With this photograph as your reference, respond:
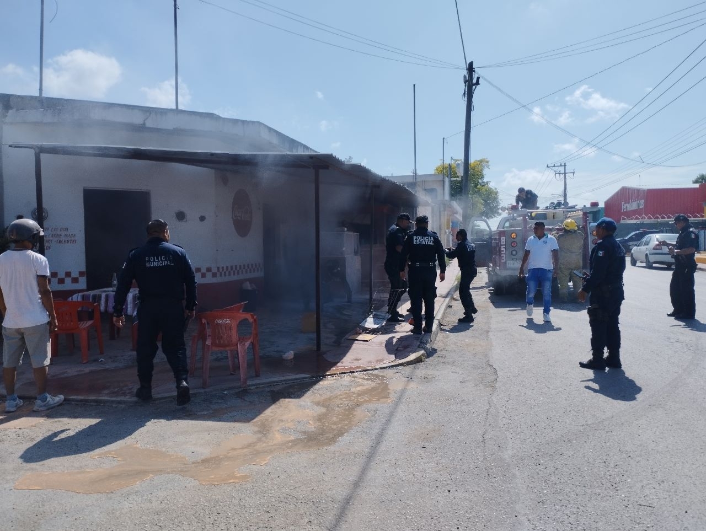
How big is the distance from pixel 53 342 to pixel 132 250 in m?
2.98

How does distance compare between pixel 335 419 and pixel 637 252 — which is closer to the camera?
pixel 335 419

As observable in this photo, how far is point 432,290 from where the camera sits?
8047mm

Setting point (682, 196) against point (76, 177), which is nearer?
point (76, 177)

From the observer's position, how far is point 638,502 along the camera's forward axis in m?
3.16

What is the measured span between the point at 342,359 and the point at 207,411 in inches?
86.1

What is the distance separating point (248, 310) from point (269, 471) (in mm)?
7297

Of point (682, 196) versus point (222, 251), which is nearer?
point (222, 251)

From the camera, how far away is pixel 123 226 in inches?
409

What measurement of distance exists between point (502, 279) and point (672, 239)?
40.5ft

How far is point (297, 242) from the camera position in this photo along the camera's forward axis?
513 inches

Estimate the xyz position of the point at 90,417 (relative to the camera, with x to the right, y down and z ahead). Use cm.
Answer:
(-246, 142, 498)

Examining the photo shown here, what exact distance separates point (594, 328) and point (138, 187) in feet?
25.4

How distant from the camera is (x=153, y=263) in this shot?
17.3 feet

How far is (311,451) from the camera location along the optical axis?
4.08 m

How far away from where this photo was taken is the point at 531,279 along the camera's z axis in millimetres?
9633

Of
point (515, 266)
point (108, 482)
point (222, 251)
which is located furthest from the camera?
point (515, 266)

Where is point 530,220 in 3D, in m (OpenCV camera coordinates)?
(4.40, -1.12, 13.23)

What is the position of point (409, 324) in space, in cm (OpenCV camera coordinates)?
(94, 98, 884)

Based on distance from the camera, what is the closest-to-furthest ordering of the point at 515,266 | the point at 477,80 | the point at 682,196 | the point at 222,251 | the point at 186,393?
the point at 186,393, the point at 222,251, the point at 515,266, the point at 477,80, the point at 682,196

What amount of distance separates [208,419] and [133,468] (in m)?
1.08

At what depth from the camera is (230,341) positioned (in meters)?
5.81

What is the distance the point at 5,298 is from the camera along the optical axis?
5.02 metres
